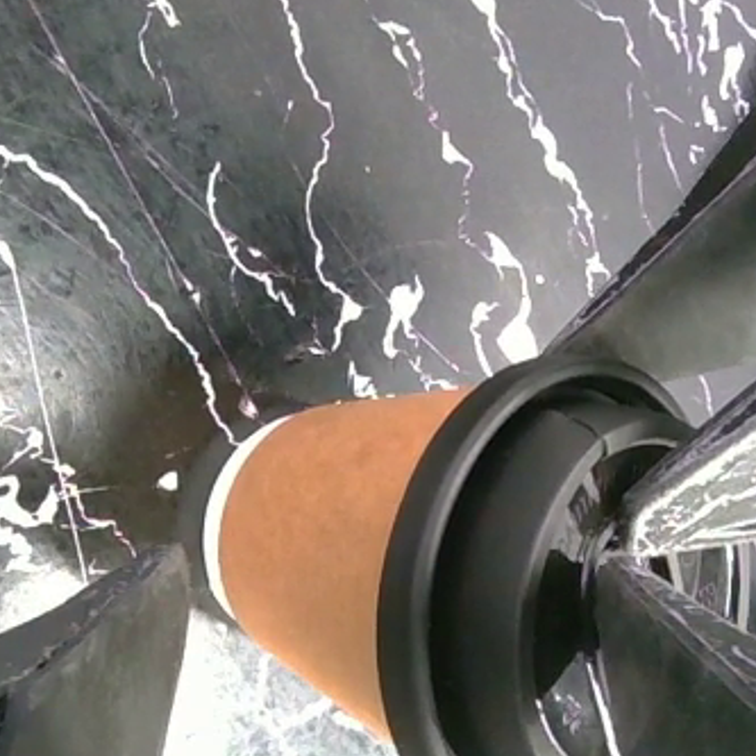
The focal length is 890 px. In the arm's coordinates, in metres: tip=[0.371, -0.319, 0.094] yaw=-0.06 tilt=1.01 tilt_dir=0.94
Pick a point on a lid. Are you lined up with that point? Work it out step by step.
Lid: at (462, 593)
Going straight down, the gripper lands at: (396, 577)
Gap right in the picture ≈ 0.000 m
Gap up in the picture ≈ 0.000 m
Picture right, in the arm's axes = (cos(yaw), sin(yaw)) = (cos(-0.06), sin(-0.06)) = (0.998, -0.060)
Picture up, in the arm's axes = (-sin(yaw), cos(yaw)) = (0.060, 0.998)
Move = gap right × picture right + gap up × picture up = 0.000 × (0.998, -0.060) + 0.000 × (0.060, 0.998) = (0.000, 0.000) m
Goal = tip + move = (0.371, -0.319) + (0.000, 0.000) = (0.371, -0.319) m
Length of the move = √(0.000² + 0.000²) = 0.000 m
Lined up (within 0.02 m)? 0.000 < 0.02, so yes
